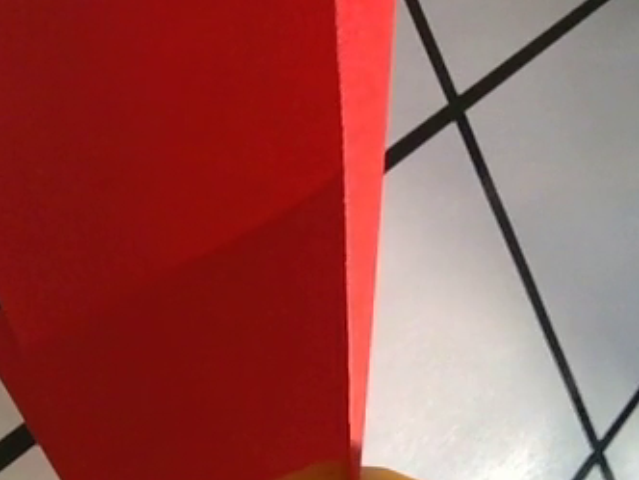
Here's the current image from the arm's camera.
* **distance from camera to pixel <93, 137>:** 0.115 m
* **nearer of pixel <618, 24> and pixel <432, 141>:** pixel <432, 141>
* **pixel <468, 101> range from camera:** 0.169 m
